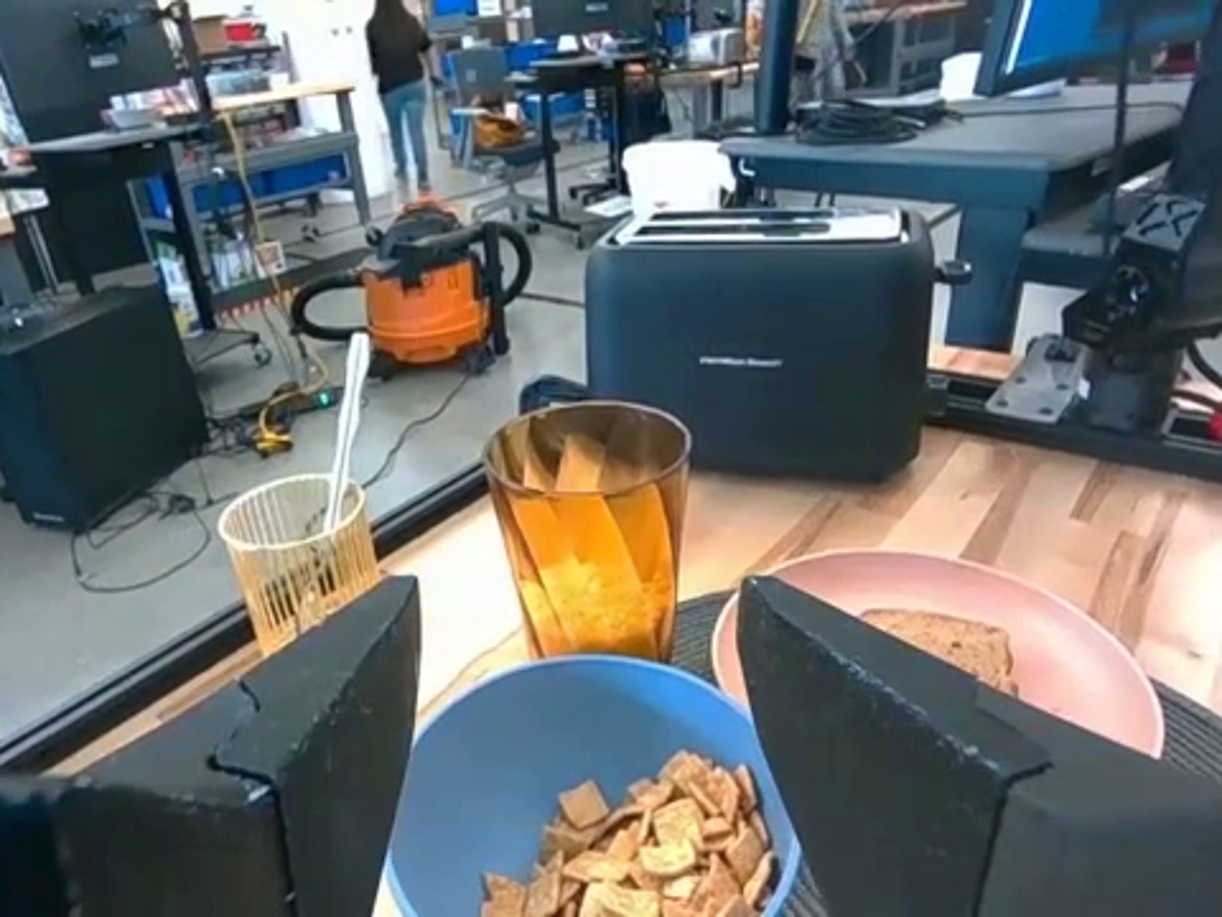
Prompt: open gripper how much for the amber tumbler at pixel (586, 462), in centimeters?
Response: Somewhere near 7.8 cm.

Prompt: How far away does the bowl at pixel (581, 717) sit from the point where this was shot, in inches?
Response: Around 14.5 in.

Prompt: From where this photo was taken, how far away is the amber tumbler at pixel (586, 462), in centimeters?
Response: I'd say 40.3 cm.

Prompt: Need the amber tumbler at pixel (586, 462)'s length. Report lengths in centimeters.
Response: Approximately 11.6 cm.

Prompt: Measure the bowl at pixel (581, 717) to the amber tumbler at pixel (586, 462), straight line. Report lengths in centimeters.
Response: Just about 11.9 cm.

